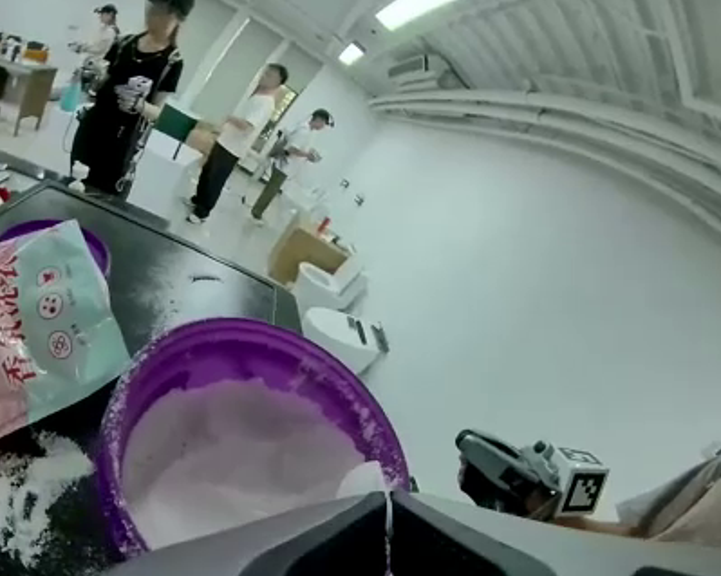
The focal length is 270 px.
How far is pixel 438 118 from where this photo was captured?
337.9 cm

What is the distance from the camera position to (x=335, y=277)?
2.921 metres

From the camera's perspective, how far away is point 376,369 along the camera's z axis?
6.997ft

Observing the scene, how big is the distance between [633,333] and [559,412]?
21.27 inches

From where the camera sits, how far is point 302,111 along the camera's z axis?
189.53 inches

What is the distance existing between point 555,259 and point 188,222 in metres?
3.268

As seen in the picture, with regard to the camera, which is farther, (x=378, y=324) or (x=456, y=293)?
(x=378, y=324)

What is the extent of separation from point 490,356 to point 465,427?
17.74 inches

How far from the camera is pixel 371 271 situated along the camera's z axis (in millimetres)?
2902

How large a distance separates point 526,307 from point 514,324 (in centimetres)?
12.5

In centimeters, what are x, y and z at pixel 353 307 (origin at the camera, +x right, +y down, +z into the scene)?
(-7.6, 20.2, 283.2)

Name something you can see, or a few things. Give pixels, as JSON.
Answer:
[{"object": "bowl", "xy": [239, 434]}]

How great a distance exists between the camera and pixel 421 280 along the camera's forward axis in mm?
2268

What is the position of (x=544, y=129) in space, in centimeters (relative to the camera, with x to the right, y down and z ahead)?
(135.7, -130.5, 180.3)

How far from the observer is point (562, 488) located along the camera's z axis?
203 millimetres

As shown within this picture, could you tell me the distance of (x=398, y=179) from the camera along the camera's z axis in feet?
11.404

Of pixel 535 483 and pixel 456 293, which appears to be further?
pixel 456 293

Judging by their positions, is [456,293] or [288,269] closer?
[456,293]
